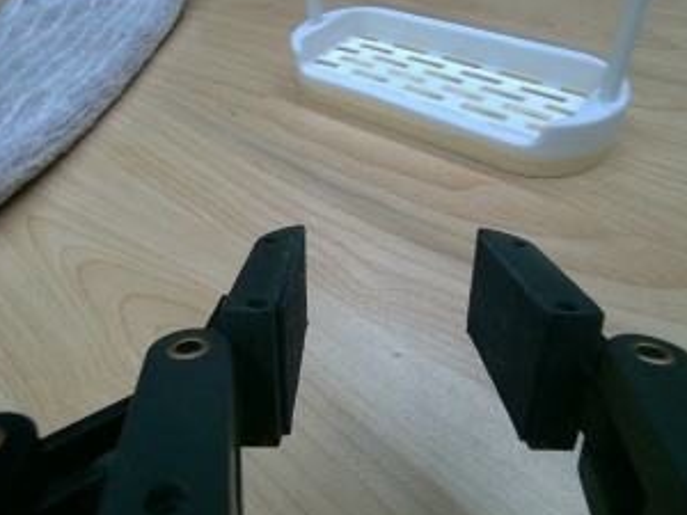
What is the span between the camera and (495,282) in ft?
0.300

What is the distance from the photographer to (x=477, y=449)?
0.441 feet

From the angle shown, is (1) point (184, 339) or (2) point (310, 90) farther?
(2) point (310, 90)

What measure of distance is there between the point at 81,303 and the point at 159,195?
2.36 inches

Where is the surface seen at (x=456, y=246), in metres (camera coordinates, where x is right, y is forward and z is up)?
(0.042, 0.184, 0.004)

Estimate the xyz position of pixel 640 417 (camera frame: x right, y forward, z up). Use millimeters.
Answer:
(35, 58, -19)

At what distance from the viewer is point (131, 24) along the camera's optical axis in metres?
0.327

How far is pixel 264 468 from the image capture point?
0.137 metres

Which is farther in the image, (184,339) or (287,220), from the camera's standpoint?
(287,220)

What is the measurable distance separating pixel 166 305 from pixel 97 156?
0.113 metres

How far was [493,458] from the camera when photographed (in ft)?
0.435

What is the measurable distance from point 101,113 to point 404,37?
17.2 centimetres

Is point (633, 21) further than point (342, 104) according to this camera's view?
No

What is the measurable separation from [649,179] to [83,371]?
0.731 ft

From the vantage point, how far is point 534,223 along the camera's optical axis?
189 mm

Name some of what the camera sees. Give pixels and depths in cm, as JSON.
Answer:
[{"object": "white slotted rack", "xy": [461, 85], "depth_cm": 23.7}]

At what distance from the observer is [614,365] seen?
67 millimetres

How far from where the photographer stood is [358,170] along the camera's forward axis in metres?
0.220
